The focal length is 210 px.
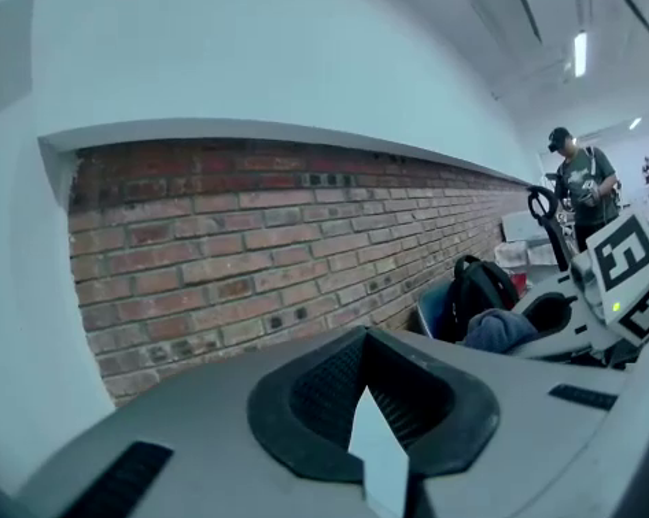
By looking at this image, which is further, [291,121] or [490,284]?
[490,284]

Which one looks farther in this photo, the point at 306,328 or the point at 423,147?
the point at 423,147

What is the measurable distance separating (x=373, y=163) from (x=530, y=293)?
30.39 inches

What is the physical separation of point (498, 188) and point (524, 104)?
285.7 centimetres

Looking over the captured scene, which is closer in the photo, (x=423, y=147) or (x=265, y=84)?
(x=265, y=84)

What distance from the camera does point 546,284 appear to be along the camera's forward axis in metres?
0.161

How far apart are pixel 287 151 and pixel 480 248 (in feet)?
4.545

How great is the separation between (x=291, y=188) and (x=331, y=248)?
235 mm

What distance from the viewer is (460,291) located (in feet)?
1.922

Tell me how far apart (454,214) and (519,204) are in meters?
2.067

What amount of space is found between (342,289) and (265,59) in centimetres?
76.7

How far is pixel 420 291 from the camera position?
0.872 metres

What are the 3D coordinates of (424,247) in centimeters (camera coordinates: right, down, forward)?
(47.2, -4.8, 90.8)

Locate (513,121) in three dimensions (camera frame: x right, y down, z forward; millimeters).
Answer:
(3486, -2523, 2346)

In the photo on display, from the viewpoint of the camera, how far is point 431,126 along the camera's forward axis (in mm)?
812

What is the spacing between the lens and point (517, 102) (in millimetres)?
2036

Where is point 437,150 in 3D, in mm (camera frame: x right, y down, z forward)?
(531, -520, 810)

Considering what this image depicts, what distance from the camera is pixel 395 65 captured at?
733 mm

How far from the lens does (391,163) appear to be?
0.849m

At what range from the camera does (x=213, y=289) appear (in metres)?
0.529

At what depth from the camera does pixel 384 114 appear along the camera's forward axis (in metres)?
0.657

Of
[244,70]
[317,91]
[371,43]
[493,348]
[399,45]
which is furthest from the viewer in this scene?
[399,45]

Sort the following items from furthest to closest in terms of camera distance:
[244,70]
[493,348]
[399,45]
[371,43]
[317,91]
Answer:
[399,45] → [371,43] → [317,91] → [244,70] → [493,348]
